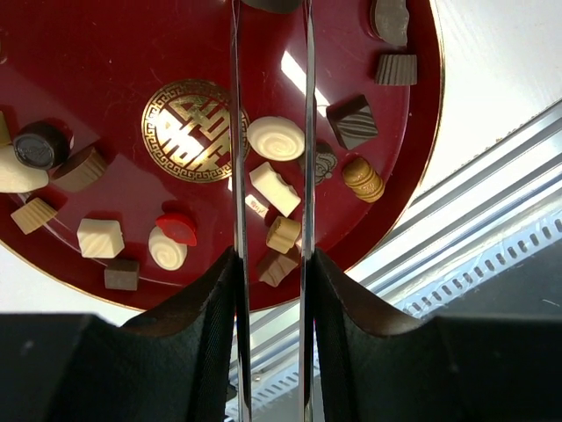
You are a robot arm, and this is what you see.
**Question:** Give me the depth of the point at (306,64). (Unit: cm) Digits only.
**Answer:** 20.4

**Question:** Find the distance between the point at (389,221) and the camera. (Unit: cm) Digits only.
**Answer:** 25.3

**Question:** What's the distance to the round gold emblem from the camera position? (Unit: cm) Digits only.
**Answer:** 22.2

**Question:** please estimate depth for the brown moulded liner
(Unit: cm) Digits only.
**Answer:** brown moulded liner not found

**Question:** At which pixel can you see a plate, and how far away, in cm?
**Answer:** (106,53), 19.3 cm

